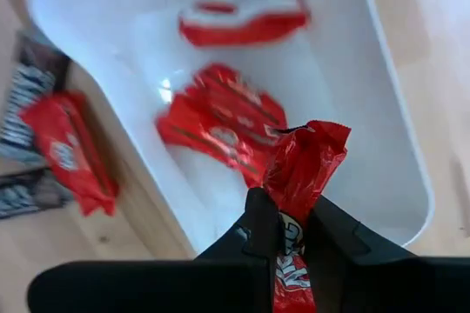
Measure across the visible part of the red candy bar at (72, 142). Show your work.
True span ≈ 8.4 cm
Edge pixels: (46, 97), (113, 213)
Apparent span = sqrt((113 - 46)^2 + (213 - 97)^2) = 134 px
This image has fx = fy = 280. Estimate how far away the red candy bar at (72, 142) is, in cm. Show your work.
Distance = focal length * true span / apparent span = 280 * 8.4 / 134 = 17.6 cm
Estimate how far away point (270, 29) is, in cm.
18.8
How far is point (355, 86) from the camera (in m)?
0.208
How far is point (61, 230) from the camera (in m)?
0.207
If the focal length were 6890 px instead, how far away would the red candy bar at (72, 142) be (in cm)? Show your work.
Distance = focal length * true span / apparent span = 6890 * 8.4 / 134 = 431.9 cm
